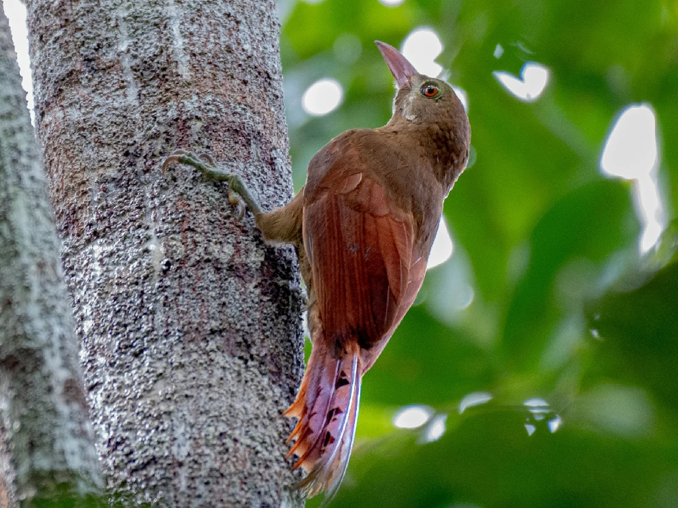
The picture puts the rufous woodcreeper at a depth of 23 inches.
